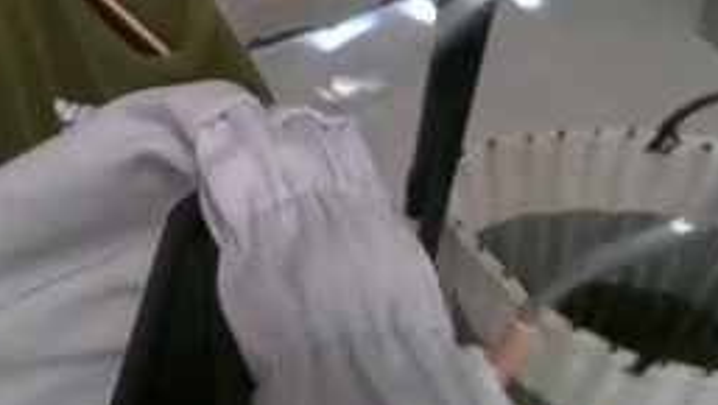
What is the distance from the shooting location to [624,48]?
6.057 ft

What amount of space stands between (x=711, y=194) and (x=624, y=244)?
123 mm

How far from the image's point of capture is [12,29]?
0.581 m

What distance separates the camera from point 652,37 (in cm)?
186.6

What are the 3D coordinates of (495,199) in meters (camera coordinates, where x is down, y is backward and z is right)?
(-0.002, -1.142, 0.156)

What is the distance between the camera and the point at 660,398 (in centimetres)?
90.6

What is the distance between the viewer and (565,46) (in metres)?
1.837

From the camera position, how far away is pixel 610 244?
4.009 ft

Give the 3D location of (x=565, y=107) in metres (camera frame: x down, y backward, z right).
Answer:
(-0.168, -1.744, 0.357)

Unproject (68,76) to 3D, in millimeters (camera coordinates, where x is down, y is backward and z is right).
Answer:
(-87, -599, -197)

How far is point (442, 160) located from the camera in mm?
905

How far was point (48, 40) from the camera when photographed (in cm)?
57.7

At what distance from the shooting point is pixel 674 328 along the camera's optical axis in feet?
4.246
